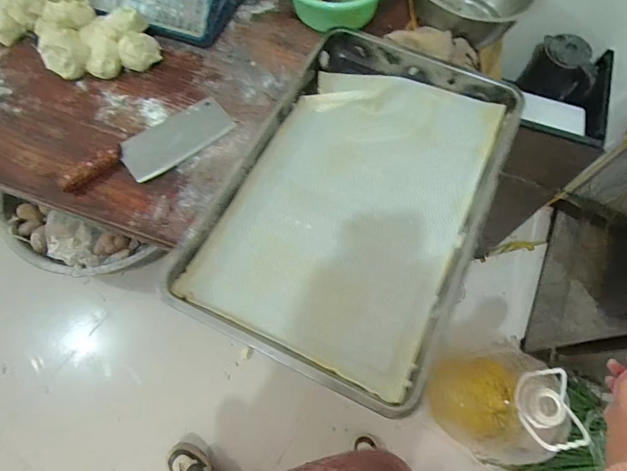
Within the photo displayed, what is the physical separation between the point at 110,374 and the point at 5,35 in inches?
37.13

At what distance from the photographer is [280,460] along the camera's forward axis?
1.078 metres

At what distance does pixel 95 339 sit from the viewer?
3.935 ft

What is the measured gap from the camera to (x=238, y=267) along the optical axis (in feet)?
1.783

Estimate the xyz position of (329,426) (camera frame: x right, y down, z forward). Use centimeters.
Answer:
(5.1, 57.8, 109.0)

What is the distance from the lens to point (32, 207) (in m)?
1.144

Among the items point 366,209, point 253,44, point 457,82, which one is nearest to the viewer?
point 366,209

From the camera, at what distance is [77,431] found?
110.6cm

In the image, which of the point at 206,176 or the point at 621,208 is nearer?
the point at 206,176

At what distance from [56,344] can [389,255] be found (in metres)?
1.133

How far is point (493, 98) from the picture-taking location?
2.032 feet

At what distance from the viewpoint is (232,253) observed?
54.8 cm

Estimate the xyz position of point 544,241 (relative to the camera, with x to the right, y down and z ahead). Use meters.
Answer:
(0.861, 0.023, 1.289)

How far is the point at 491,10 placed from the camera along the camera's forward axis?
703 mm

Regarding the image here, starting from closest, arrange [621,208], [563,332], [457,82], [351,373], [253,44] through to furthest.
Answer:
[351,373], [457,82], [253,44], [563,332], [621,208]

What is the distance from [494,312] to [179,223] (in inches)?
43.39

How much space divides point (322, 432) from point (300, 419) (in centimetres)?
8.2

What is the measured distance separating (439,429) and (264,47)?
3.680 ft

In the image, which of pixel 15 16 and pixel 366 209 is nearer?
pixel 366 209

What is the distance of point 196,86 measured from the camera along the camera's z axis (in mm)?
677

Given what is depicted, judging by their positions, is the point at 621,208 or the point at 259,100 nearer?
the point at 259,100

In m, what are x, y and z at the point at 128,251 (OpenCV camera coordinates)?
(-0.575, 0.048, 1.159)

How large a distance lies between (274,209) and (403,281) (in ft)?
0.747
